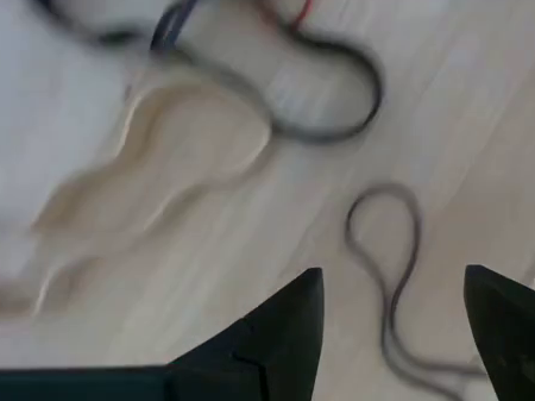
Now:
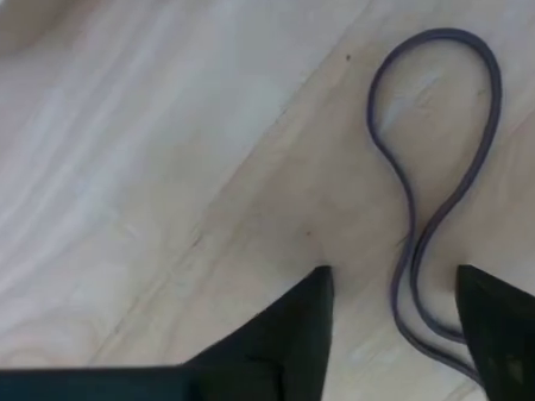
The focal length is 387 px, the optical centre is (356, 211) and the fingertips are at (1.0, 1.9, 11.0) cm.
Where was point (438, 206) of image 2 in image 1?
[397, 283]
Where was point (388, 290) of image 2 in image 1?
[379, 341]
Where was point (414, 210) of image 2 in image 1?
[384, 286]
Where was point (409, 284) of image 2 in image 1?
[391, 335]
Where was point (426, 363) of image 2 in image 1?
[408, 393]
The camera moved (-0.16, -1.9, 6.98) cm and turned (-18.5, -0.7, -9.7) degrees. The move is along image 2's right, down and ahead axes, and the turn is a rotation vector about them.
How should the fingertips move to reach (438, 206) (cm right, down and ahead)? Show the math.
Match in image 1: (397, 283)
Lens distortion: small
Corrected for the turn = (397, 283) rotated by (18.5, 0.7, 9.7) degrees = (399, 164)
Shift in y = 164 − 206 = -42 px
Pixels from centre = 164 − 211 = -47 px
Depth = (focal length × move down − pixels from centre × move ahead) / shift = (387 × (-1.9) − (-47) × 6.98) / (-42) = (-735.3 − (-328.06)) / (-42) = -407.24 / (-42) = 9.7 cm
Right of the camera = (x − centre x) × depth / focal length = (438 − 356) × 9.7 / 387 = 2.1 cm
Down from the camera = (y − centre y) × depth / focal length = (206 − 211) × 9.7 / 387 = -0.1 cm
Offset = (right, down, depth) − fingertips = (2.1, -0.1, 9.7) − (1.0, 1.9, 11.0) = (1.1, -2.0, -1.3) cm
Between the fingers? no
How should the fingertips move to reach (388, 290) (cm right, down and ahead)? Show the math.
Match in image 1: (379, 341)
Lens distortion: small
Corrected for the turn = (379, 341) rotated by (18.5, 0.7, 9.7) degrees = (372, 214)
Shift in y = 214 − 290 = -76 px
Pixels from centre = 214 − 211 = 3 px
Depth = (focal length × move down − pixels from centre × move ahead) / shift = (387 × (-1.9) − 3 × 6.98) / (-76) = (-735.3 − 20.94) / (-76) = -756.24 / (-76) = 10.0 cm
Right of the camera = (x − centre x) × depth / focal length = (388 − 356) × 10.0 / 387 = 0.8 cm
Down from the camera = (y − centre y) × depth / focal length = (290 − 211) × 10.0 / 387 = 2.0 cm
Offset = (right, down, depth) − fingertips = (0.8, 2.0, 10.0) − (1.0, 1.9, 11.0) = (-0.2, 0.1, -1.0) cm
Between the fingers? yes
